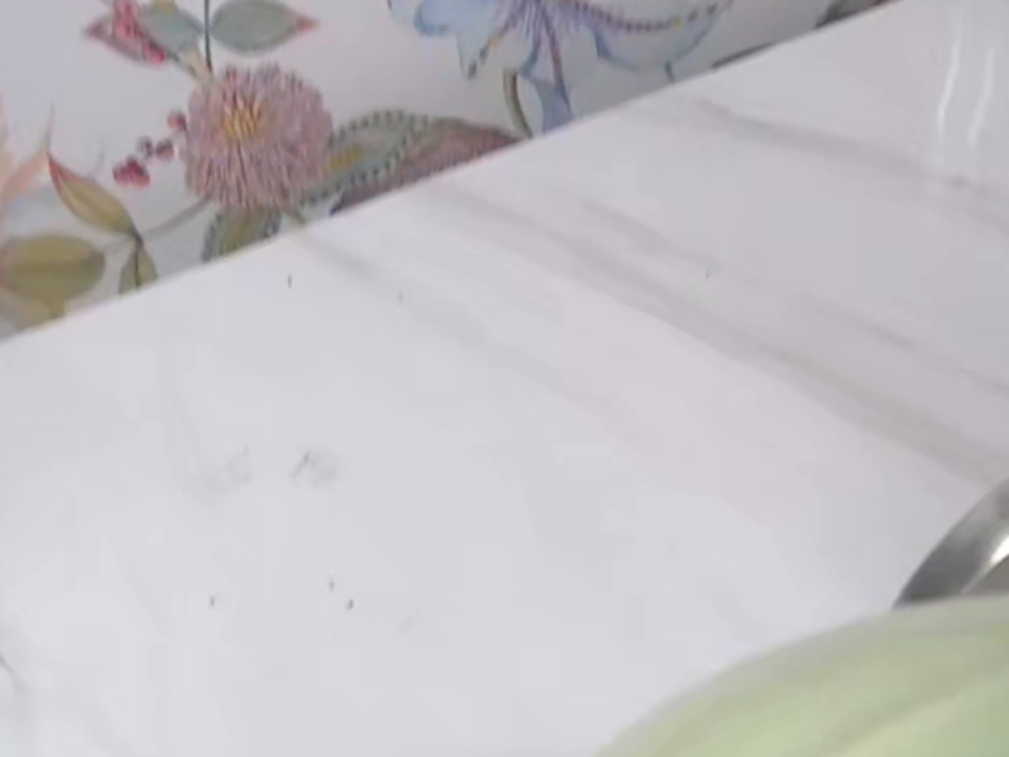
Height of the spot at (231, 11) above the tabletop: 92 mm
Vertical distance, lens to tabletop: 308 mm
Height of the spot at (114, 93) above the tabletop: 74 mm
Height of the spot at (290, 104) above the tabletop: 36 mm
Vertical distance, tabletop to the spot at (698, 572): 0 mm
